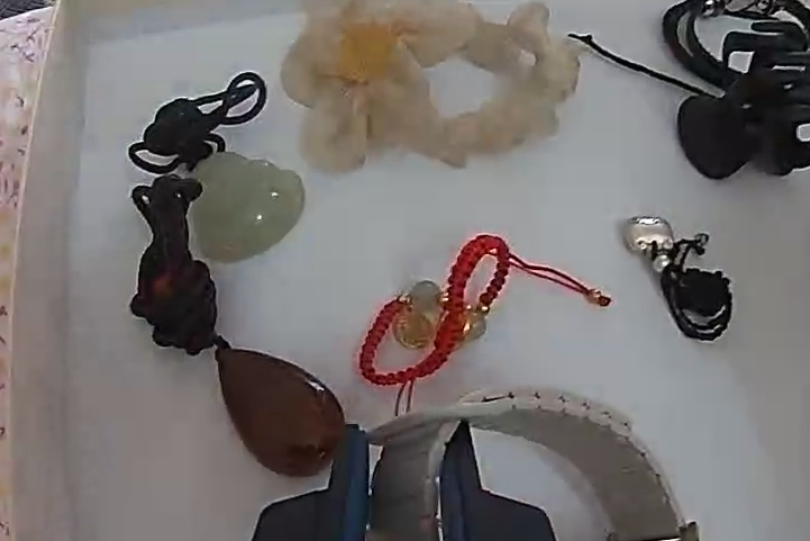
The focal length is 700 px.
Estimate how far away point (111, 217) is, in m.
0.192
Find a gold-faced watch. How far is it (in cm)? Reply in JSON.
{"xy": [581, 447], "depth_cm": 13.9}
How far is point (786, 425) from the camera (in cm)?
17.6
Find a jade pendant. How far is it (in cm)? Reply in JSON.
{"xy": [246, 216], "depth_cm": 18.8}
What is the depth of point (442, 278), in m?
0.190
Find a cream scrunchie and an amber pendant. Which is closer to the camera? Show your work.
Cream scrunchie: pixel (425, 89), depth ≈ 20.3 cm
Amber pendant: pixel (283, 418), depth ≈ 16.1 cm
Depths: 16.1 < 20.3
Closer: amber pendant
